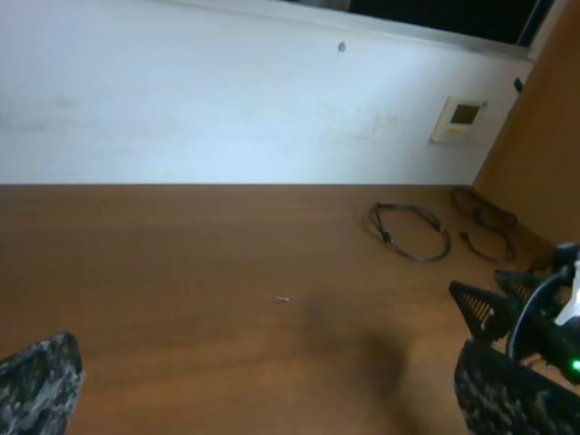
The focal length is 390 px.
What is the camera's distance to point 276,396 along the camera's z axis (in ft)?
1.641

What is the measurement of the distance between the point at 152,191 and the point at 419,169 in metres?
0.720

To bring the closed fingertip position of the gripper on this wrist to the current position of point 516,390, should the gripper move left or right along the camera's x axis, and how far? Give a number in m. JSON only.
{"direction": "right", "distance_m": 0.047}

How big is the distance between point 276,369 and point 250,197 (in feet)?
1.420

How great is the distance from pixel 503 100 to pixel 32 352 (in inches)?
48.09

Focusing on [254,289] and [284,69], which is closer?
[254,289]

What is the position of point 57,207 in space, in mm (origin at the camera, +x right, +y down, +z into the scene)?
(-428, -19, 703)

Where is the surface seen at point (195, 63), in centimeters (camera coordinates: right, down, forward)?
(-17.8, -28.8, 72.8)

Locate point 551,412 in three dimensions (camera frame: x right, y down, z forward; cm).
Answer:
(4.4, 3.3, 6.7)

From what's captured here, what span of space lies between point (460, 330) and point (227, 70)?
639 mm

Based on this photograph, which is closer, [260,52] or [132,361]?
[132,361]

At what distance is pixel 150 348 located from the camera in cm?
51.2

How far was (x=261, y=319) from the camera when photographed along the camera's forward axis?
0.598 m

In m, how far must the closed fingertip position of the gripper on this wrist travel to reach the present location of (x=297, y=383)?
0.467

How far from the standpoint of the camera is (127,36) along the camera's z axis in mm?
661

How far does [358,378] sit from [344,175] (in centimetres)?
57.9

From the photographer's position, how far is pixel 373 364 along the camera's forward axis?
0.579 metres

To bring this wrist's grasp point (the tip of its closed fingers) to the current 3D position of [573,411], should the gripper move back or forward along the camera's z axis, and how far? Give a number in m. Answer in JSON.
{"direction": "back", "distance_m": 0.031}

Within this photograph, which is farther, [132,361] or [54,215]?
[54,215]

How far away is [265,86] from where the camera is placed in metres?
0.803

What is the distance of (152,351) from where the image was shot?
510 millimetres

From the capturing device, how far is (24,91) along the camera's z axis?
65.1 centimetres

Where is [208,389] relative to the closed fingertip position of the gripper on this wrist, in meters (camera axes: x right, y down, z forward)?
(-0.098, 0.182, 0.391)

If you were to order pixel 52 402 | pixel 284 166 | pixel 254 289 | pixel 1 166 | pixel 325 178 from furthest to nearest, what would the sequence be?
1. pixel 325 178
2. pixel 284 166
3. pixel 1 166
4. pixel 254 289
5. pixel 52 402

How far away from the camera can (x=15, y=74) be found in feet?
2.073

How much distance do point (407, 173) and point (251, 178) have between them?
45.3 cm

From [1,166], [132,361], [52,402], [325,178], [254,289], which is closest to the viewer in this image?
[52,402]
